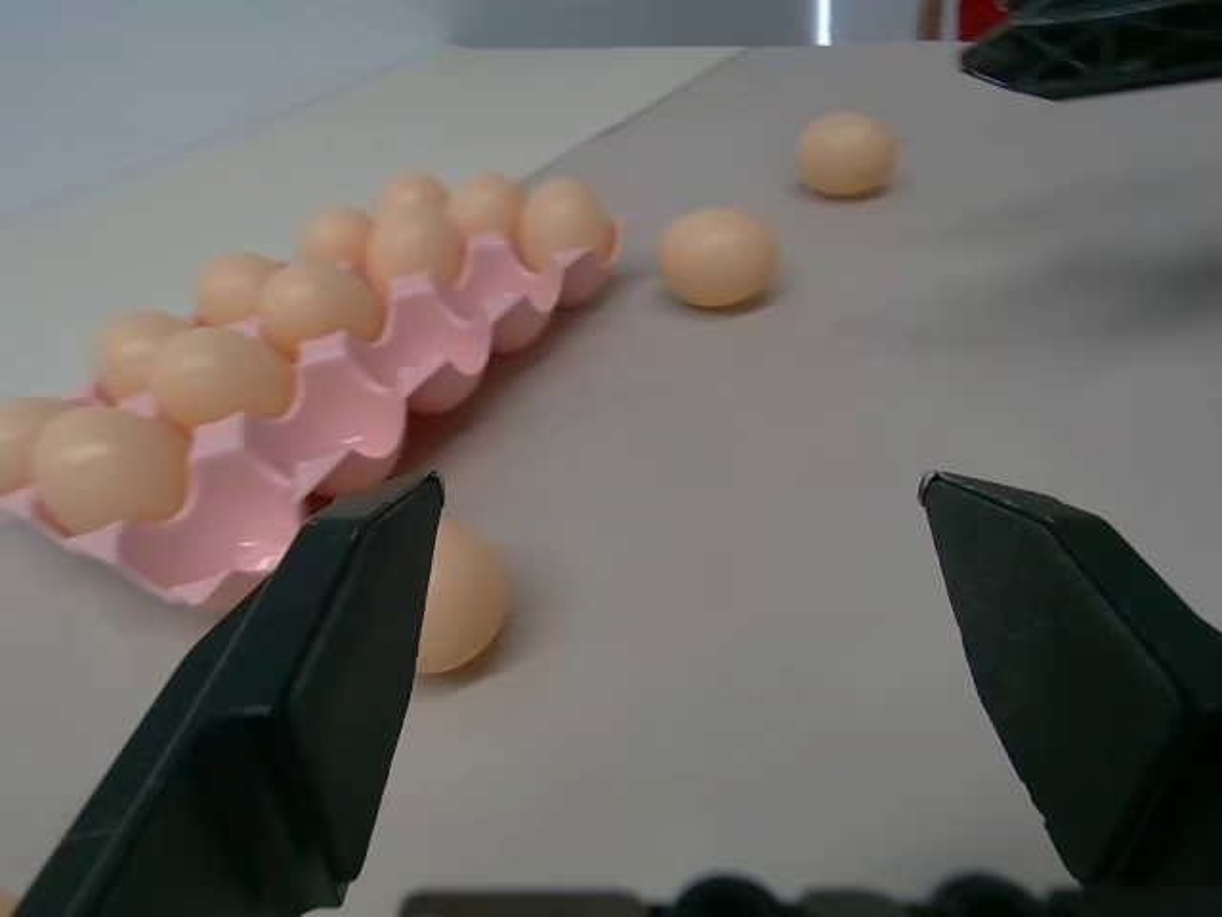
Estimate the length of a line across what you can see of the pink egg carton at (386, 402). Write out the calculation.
Actual size ≈ 20.9 cm
Edge pixels: (101, 560), (604, 282)
Size in pixels = √((604 − 101)² + (560 − 282)²) = 575 px
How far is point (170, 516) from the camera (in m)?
0.221
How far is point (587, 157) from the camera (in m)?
0.486
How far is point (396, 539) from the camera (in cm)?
8.3
